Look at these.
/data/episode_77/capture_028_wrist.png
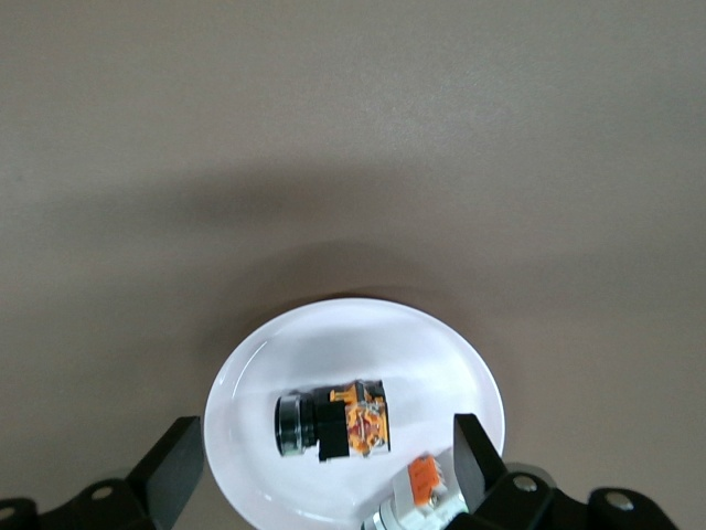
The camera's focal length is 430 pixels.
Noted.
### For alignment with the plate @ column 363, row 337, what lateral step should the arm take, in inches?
0.7 inches right.

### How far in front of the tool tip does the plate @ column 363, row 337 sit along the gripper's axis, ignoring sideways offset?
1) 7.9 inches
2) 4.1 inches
2)

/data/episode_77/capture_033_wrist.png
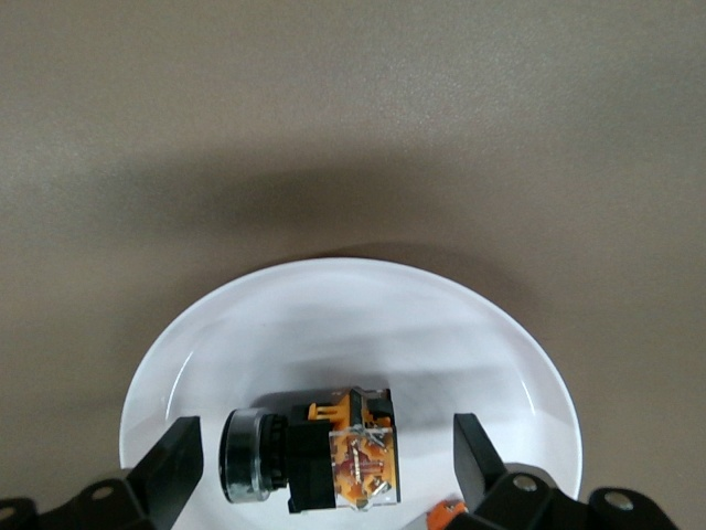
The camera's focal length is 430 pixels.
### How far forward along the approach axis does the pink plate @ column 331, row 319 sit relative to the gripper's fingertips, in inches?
0.5 inches.

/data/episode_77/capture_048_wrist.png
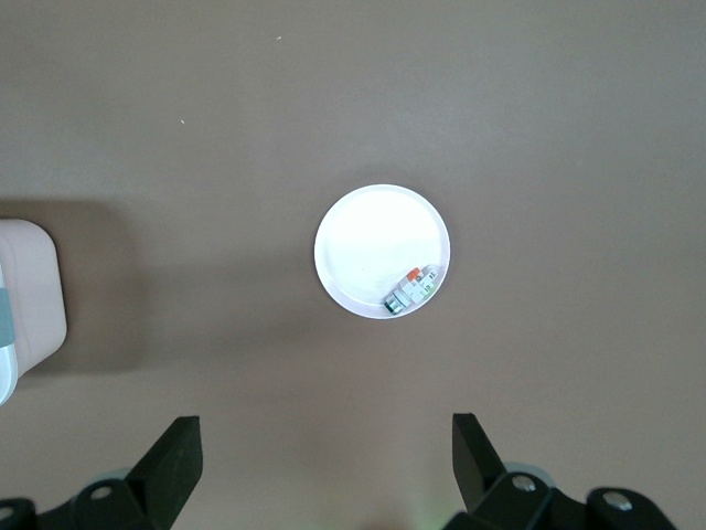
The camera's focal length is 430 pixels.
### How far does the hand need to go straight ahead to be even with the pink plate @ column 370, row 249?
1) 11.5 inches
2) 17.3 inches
2)

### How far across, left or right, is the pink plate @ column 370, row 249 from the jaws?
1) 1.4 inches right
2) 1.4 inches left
1)

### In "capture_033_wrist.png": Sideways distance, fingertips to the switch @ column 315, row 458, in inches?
0.2 inches left.

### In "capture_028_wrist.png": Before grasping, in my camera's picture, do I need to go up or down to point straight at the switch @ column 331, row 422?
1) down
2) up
1)

